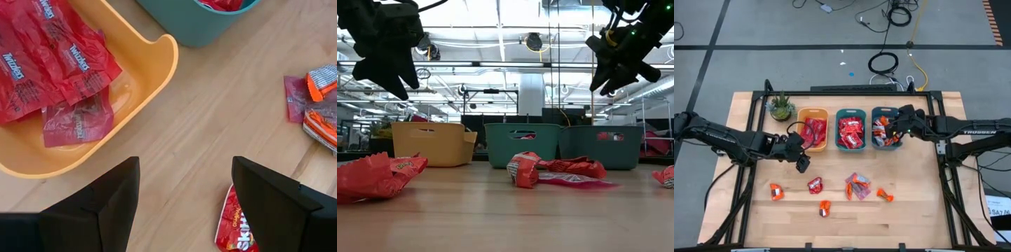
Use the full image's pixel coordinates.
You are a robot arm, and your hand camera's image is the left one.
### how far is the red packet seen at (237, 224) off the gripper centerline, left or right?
About 0.058 m to the right, I think.

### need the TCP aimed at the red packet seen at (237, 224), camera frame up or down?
Down, in the camera frame.

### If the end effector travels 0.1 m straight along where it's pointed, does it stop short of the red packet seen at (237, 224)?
Nope.

